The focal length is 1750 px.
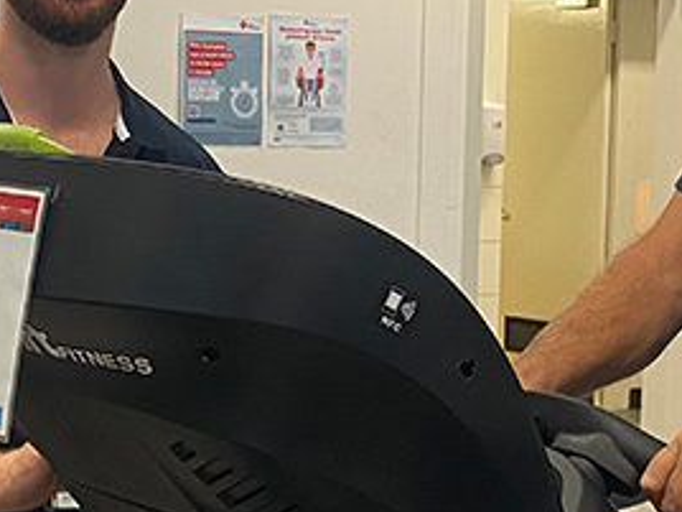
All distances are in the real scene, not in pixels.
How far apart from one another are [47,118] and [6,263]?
3.19 ft

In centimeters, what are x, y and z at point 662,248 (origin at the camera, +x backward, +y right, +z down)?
(-188, 35, -1)

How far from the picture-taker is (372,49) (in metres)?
5.48

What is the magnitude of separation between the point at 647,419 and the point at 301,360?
19.2ft

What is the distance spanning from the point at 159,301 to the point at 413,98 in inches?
189

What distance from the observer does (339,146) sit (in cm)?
548

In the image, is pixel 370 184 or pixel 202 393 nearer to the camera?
pixel 202 393

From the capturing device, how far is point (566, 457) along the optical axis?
4.05 feet

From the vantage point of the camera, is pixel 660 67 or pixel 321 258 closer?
pixel 321 258

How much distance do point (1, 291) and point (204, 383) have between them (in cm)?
10

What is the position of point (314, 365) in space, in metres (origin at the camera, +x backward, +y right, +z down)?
(-0.84, -0.01, 0.05)

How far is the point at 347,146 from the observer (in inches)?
216

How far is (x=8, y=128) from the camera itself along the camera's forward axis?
2.97ft

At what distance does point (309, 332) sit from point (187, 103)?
4.44 m

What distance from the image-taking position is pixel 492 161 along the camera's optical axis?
6873 millimetres

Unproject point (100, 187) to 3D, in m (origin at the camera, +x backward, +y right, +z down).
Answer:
(-0.81, -0.11, -0.03)

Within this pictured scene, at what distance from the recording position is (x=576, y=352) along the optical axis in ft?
5.68

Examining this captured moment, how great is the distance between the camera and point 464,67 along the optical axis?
5.64 meters

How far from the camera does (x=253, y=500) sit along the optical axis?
3.01 ft

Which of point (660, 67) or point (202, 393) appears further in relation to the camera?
point (660, 67)

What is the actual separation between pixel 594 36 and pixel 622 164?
22.5 inches
